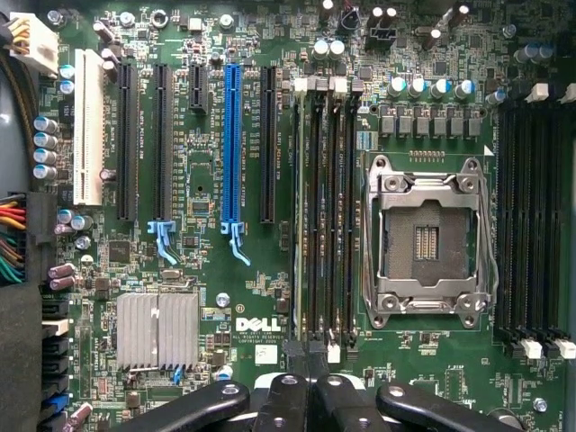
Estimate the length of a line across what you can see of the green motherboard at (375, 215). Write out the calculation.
Real size ≈ 29.5 cm
Endpoints: (78, 215), (568, 215)
Apparent size = 568 - 78 = 490 px
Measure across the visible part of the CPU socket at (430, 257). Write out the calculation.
Real size ≈ 8.4 cm
Endpoints: (430, 173), (430, 313)
Apparent size = 313 - 173 = 140 px
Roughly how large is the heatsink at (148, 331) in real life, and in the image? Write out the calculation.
Real size ≈ 4.4 cm
Endpoints: (118, 331), (197, 331)
Apparent size = 197 - 118 = 79 px
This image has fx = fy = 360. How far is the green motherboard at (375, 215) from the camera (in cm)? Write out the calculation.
Depth = focal length · real size / apparent size = 360 · 29.5 / 490 = 21.7 cm
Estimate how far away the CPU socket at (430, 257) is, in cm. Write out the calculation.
Depth = focal length · real size / apparent size = 360 · 8.4 / 140 = 21.6 cm
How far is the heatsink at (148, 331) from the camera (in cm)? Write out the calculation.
Depth = focal length · real size / apparent size = 360 · 4.4 / 79 = 20.1 cm
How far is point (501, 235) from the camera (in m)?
0.212
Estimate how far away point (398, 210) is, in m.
0.210
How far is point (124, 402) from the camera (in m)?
0.210
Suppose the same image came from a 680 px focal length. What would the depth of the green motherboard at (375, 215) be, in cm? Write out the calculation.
Depth = focal length · real size / apparent size = 680 · 29.5 / 490 = 40.9 cm
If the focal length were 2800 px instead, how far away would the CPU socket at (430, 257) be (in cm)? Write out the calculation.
Depth = focal length · real size / apparent size = 2800 · 8.4 / 140 = 168.0 cm
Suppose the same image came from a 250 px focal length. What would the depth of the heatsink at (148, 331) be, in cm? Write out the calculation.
Depth = focal length · real size / apparent size = 250 · 4.4 / 79 = 13.9 cm
